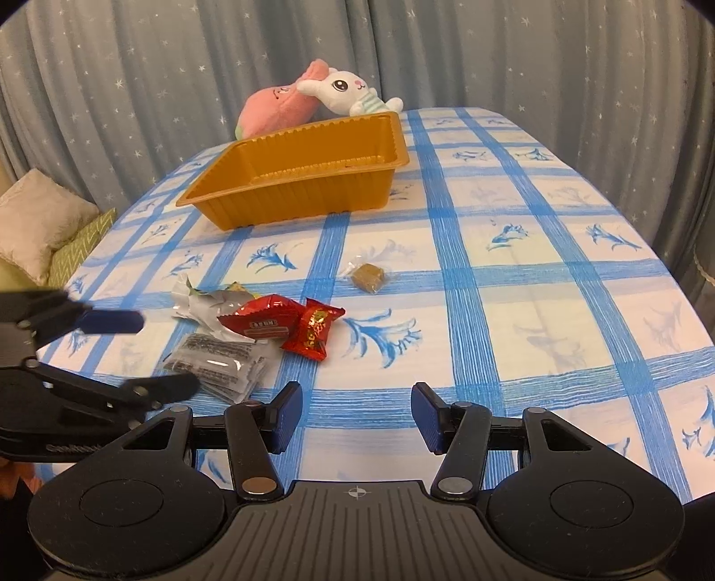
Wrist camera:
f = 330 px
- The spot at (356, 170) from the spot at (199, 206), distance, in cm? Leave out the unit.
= 19.1
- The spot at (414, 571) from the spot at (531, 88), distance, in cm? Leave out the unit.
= 98.2
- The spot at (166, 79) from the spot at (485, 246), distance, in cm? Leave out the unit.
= 97.9
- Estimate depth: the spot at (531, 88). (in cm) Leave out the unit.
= 64.9
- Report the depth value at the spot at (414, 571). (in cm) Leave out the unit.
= 3.7
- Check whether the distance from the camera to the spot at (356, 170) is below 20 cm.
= no
